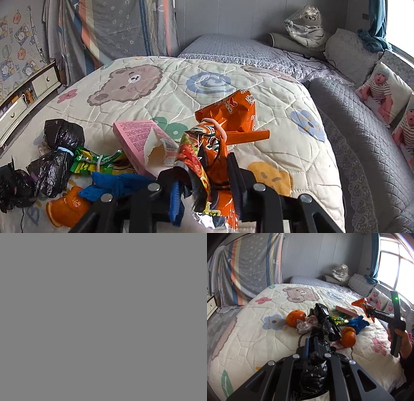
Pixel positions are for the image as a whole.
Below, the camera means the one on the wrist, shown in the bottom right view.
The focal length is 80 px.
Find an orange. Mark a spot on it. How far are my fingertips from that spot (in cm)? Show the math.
Where the fingertips would meet: pixel (310, 341), depth ≈ 13.1 cm
Orange: pixel (295, 317), depth ≈ 21.9 cm
Ahead = object depth - fingertip depth = 21.9 - 13.1 = 8.8 cm
Right of the fingertips ≈ -4.1 cm
Down from the fingertips ≈ -4.4 cm
Distance = sqrt(ahead^2 + right^2 + down^2) = sqrt(8.8^2 + (-4.1)^2 + (-4.4)^2) = 10.7 cm
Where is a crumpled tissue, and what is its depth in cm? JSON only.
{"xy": [306, 325], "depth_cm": 19.9}
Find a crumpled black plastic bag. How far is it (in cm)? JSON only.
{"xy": [317, 372], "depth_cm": 5.8}
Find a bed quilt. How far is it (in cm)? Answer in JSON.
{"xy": [252, 336], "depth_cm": 16.9}
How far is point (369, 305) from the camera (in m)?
0.25
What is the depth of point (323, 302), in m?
0.39
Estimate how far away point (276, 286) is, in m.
0.51
